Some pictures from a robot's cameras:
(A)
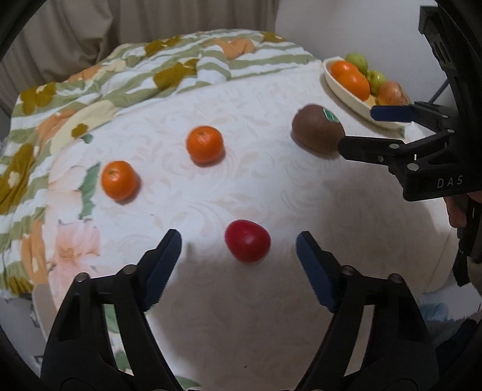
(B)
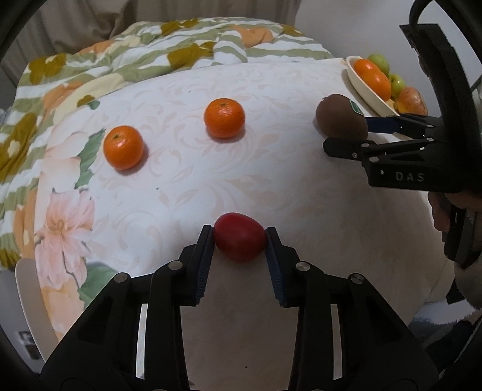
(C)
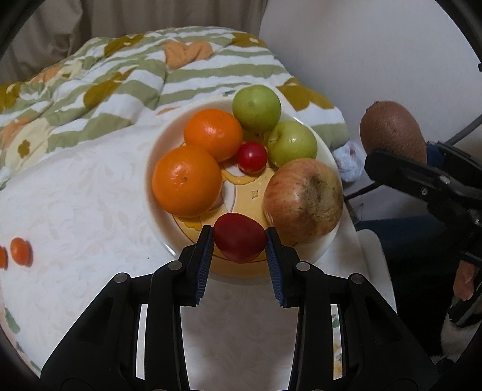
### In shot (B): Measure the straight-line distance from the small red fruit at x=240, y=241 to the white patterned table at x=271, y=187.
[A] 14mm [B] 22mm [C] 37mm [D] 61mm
[D]

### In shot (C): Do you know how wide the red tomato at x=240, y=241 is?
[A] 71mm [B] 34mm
[B]

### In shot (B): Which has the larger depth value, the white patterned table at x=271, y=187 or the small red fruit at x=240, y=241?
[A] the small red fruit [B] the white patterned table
[B]

